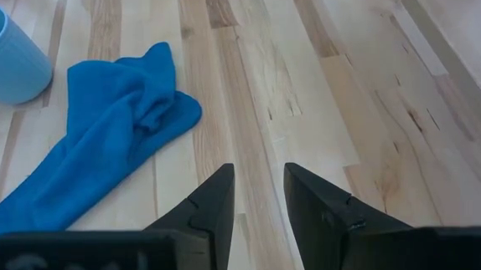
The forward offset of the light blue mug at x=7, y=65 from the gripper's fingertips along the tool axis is 0.20 m.
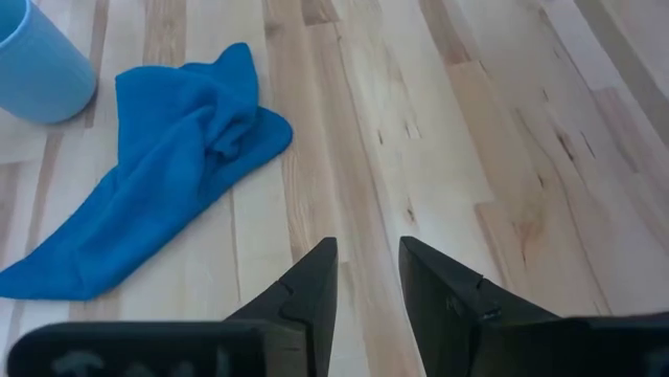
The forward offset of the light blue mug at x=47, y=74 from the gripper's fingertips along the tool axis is 0.21 m.
